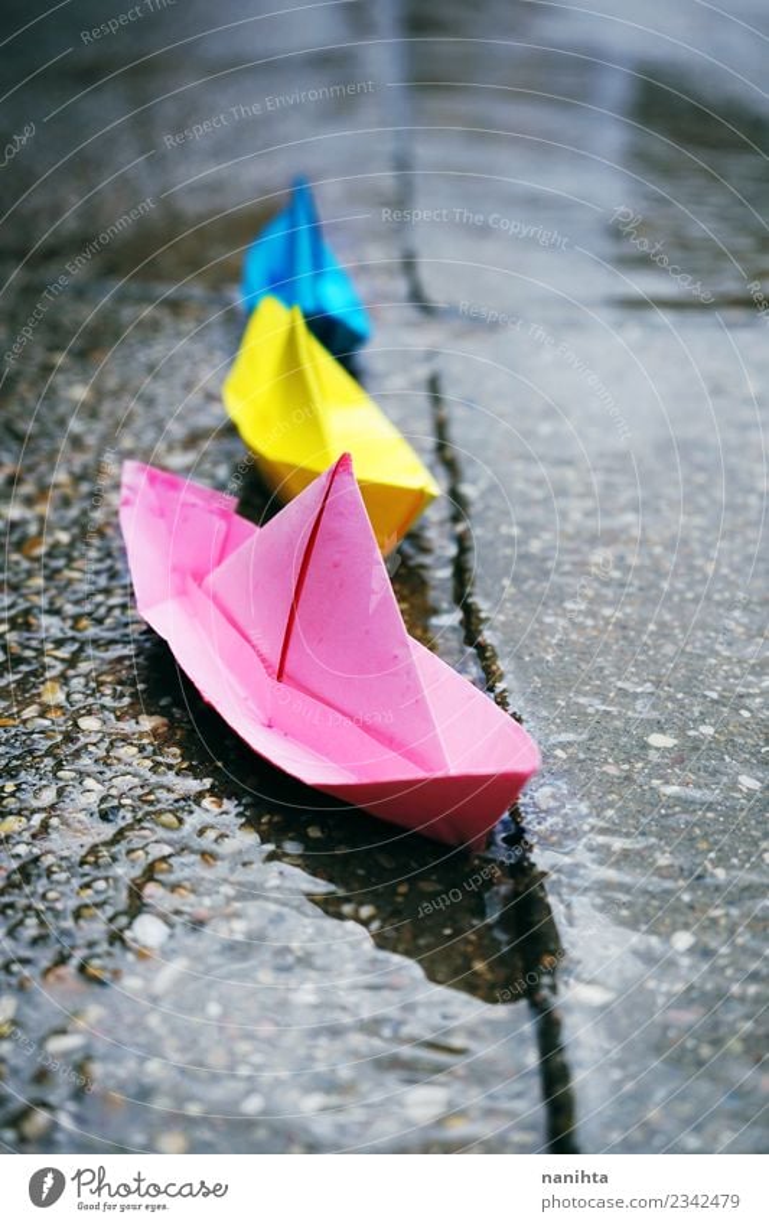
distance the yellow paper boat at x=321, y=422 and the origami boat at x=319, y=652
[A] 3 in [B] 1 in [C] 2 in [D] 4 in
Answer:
D
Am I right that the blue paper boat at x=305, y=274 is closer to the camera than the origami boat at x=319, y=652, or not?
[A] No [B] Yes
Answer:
A
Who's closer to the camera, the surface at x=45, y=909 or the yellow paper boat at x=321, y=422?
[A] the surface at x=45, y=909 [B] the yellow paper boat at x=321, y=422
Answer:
A
